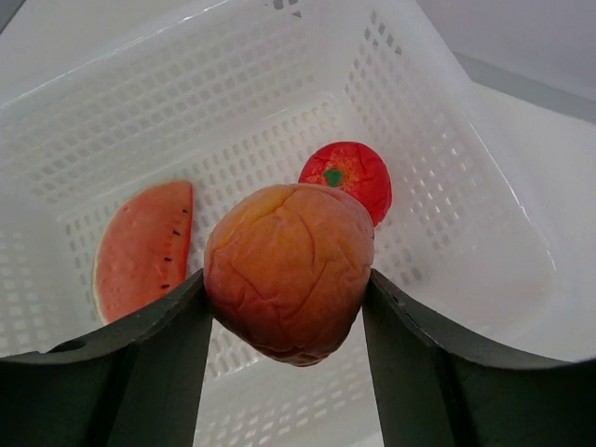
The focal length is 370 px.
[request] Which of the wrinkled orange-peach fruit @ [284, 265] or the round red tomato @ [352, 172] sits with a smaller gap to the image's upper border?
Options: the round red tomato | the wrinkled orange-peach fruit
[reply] the round red tomato
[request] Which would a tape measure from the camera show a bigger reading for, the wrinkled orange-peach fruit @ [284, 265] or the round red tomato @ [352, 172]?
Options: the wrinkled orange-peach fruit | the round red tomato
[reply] the round red tomato
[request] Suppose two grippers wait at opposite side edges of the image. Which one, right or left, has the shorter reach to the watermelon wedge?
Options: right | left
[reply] left
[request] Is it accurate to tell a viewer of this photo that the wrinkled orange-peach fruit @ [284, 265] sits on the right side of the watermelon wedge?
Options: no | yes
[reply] yes
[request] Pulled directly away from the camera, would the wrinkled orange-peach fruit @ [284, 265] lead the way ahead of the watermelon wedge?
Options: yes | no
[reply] no
